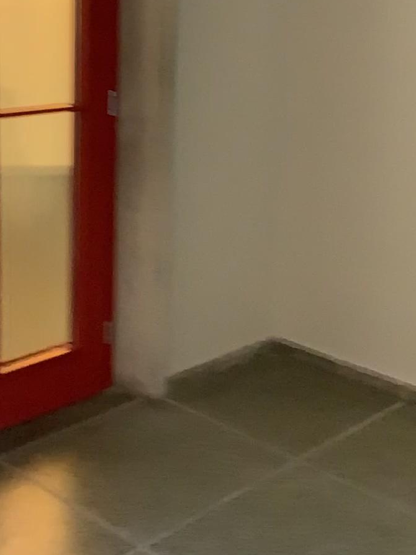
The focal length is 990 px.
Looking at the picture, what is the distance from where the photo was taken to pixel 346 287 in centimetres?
392

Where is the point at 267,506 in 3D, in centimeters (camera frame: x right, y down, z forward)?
(18, 69, 306)

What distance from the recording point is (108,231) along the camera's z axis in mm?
3560

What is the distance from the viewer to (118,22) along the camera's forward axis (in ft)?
11.0

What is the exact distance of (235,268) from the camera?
3987mm

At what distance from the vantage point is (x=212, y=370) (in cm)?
396

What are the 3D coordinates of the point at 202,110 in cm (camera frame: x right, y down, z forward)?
(-2, -62, 361)

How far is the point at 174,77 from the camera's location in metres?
3.46

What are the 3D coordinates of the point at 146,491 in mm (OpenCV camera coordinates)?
(-190, 659, 3097)

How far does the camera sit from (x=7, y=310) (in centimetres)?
336

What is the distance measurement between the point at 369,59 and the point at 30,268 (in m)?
1.47

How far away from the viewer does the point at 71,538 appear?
112 inches

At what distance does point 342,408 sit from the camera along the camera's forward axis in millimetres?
3726
